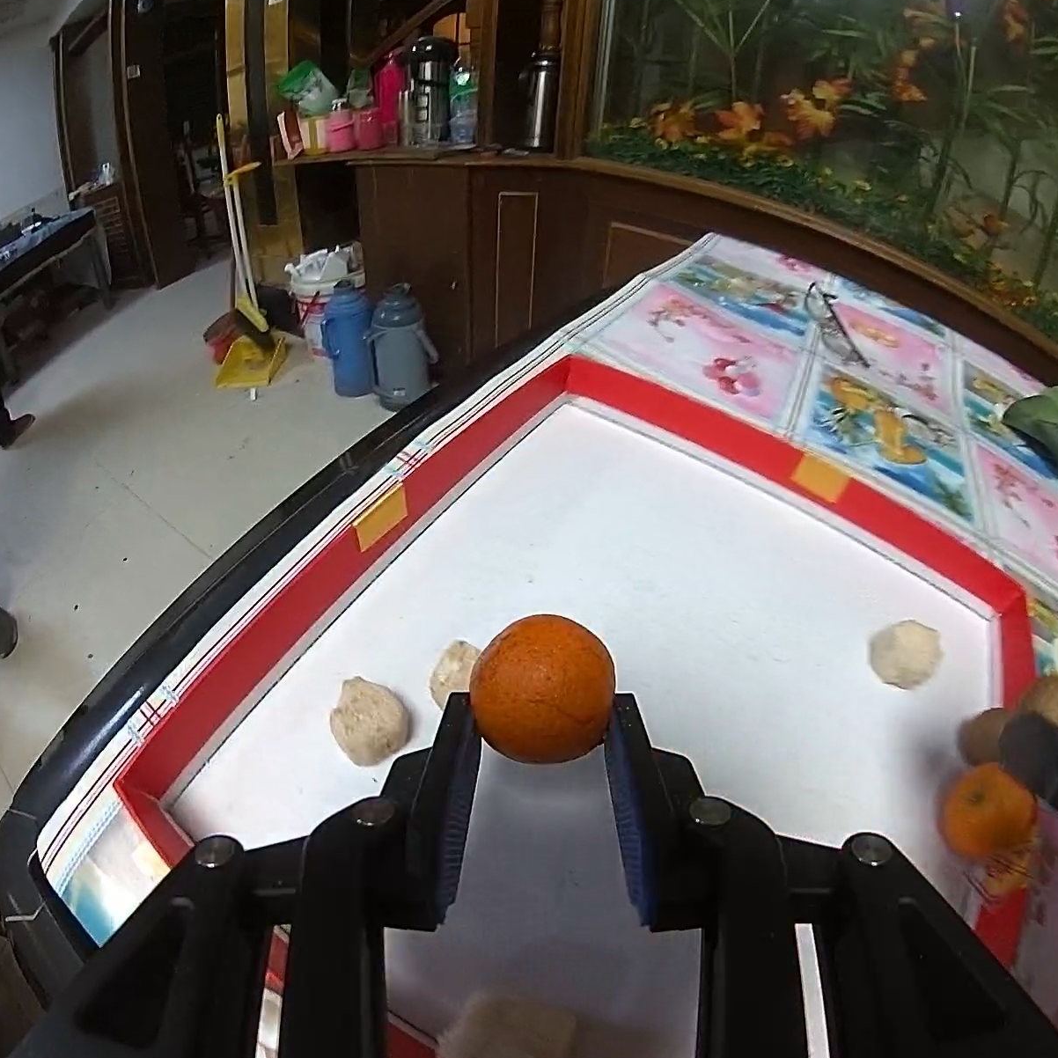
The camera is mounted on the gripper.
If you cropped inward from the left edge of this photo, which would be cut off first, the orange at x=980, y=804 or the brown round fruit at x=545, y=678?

the brown round fruit

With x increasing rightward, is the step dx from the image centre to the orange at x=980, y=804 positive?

yes

